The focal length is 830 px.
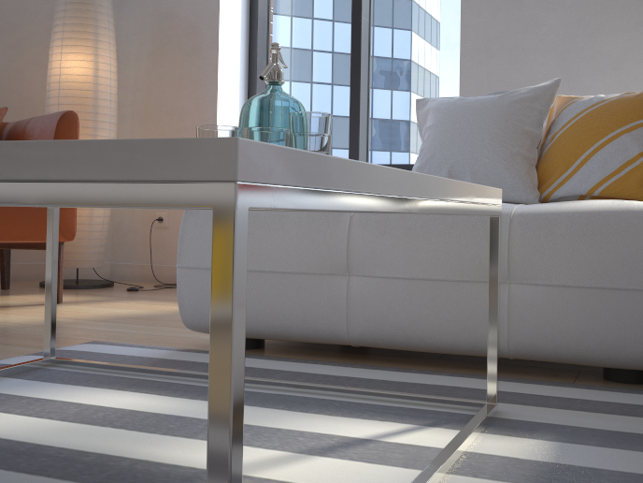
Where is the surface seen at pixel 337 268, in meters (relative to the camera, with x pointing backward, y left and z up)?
(-2.15, -0.04, -0.07)

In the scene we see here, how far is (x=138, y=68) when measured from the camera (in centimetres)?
455

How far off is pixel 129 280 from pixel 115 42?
1282 mm

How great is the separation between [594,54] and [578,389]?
223cm

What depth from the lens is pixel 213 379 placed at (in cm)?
62

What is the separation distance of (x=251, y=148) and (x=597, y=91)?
3321 millimetres

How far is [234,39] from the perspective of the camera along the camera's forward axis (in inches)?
177

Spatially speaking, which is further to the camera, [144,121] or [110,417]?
[144,121]

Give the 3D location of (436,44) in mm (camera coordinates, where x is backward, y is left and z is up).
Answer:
(-4380, -619, 1054)

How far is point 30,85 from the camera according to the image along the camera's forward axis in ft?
14.6

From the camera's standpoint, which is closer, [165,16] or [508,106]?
[508,106]

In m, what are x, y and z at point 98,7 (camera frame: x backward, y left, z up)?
(-4.08, 1.11, 1.16)

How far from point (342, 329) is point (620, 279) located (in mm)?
697

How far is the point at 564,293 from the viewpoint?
193cm

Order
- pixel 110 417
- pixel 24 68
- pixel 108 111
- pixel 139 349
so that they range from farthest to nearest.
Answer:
pixel 24 68 → pixel 108 111 → pixel 139 349 → pixel 110 417

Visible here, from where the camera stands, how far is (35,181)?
26.7 inches

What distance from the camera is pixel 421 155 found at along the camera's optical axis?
9.11 ft

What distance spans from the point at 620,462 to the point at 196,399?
0.81 metres

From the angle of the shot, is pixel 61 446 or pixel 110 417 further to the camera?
pixel 110 417

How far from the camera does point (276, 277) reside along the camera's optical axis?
2210 mm

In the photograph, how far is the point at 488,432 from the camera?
4.80 feet

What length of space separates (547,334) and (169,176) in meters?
1.50

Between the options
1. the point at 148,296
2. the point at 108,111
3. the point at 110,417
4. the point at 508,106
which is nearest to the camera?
the point at 110,417
